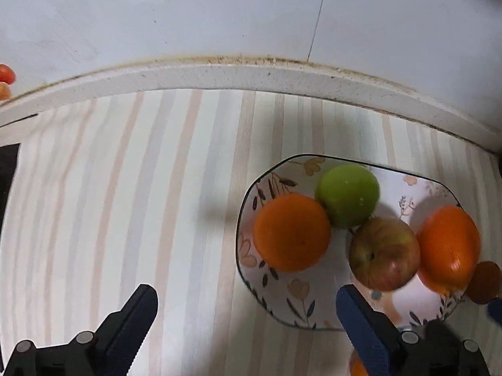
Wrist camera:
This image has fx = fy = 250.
For the flowered plate versus the brownish apple located at <384, 256>, closer to the camera is the brownish apple.
The small orange located at <291, 228> has a width of 2.3 inches.
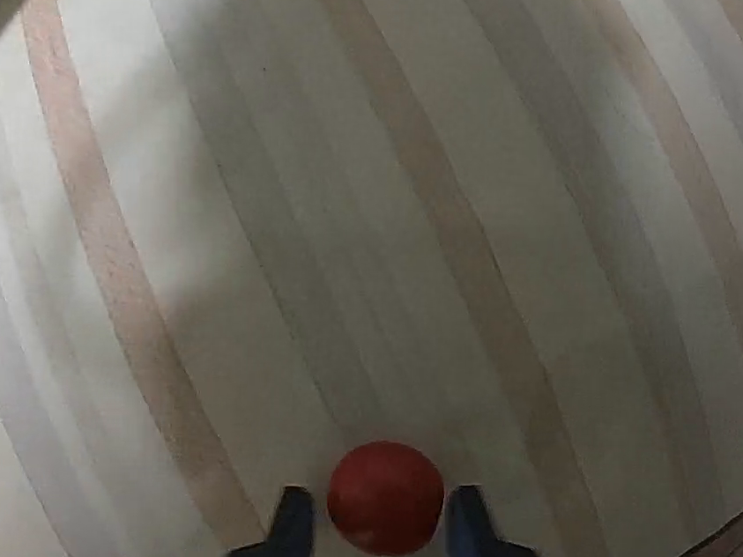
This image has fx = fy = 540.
The small red tomato located at <384, 491> has a width of 1.0 inches.
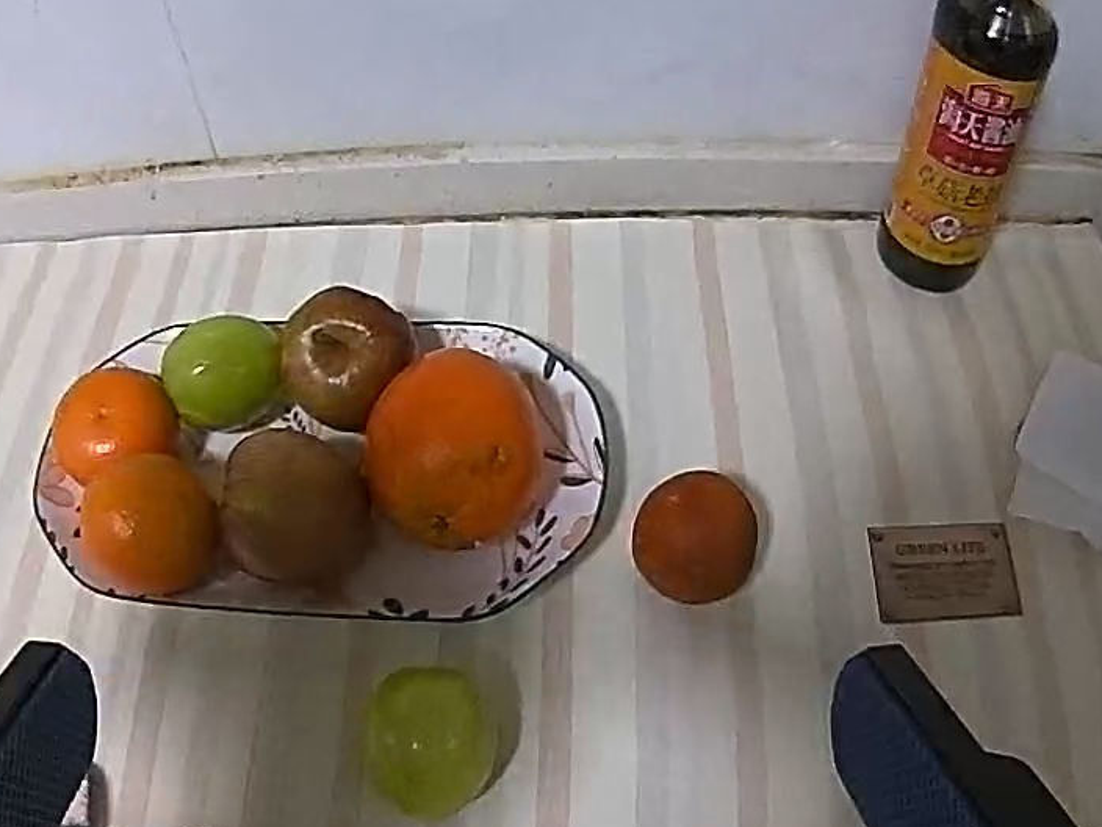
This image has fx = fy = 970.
The green fruit located at <218, 370> has a width of 2.2 inches.
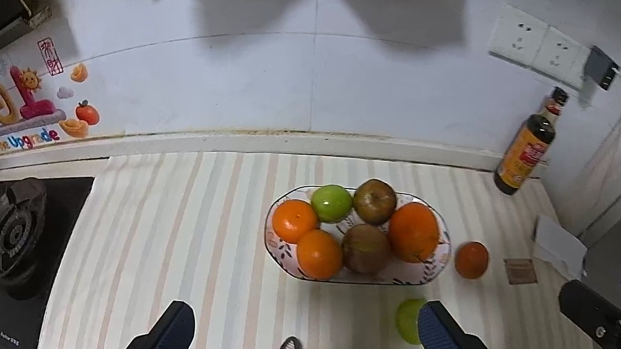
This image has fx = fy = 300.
The big orange located at <320, 256> has a width of 2.2 inches.
